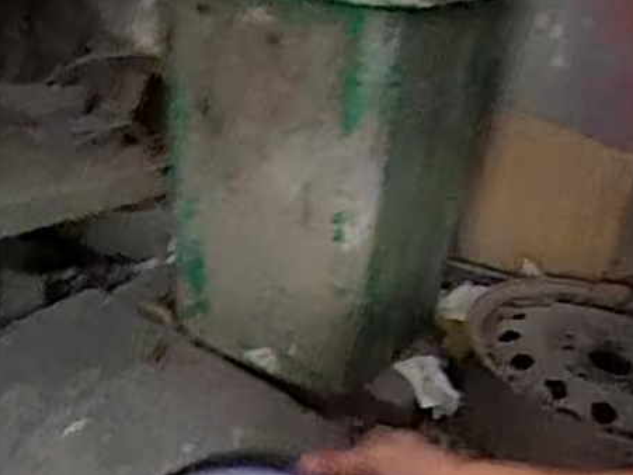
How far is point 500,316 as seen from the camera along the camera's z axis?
1133 mm

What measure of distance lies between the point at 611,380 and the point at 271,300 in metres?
0.428

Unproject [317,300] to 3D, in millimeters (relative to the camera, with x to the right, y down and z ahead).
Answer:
(2, 77, 1053)

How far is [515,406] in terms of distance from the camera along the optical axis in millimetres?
1020

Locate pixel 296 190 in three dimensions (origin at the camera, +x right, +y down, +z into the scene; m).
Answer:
(-0.022, -0.053, 0.961)

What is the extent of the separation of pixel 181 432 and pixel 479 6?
596 millimetres

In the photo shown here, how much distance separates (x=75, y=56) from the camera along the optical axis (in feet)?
4.173

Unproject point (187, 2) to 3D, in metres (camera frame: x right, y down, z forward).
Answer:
(-0.146, -0.266, 0.953)

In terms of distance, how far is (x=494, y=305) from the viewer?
3.771ft

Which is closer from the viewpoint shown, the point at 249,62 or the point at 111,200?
the point at 249,62

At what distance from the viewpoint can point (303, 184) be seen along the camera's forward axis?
957mm

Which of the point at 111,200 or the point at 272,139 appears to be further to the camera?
the point at 111,200

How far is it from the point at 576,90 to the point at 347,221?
0.372 meters

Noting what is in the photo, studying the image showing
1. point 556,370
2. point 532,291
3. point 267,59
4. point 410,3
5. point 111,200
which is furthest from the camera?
point 111,200

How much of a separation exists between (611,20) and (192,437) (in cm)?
67.6

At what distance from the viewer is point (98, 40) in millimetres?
1241

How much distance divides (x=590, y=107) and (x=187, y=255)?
0.582 metres

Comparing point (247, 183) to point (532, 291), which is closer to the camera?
point (247, 183)

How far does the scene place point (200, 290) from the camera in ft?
3.605

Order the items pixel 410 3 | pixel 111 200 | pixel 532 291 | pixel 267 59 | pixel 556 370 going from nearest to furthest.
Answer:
pixel 410 3 < pixel 267 59 < pixel 556 370 < pixel 532 291 < pixel 111 200

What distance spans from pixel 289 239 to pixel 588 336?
431 millimetres

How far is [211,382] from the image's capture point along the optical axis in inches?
45.25

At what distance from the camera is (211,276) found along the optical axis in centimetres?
107.8
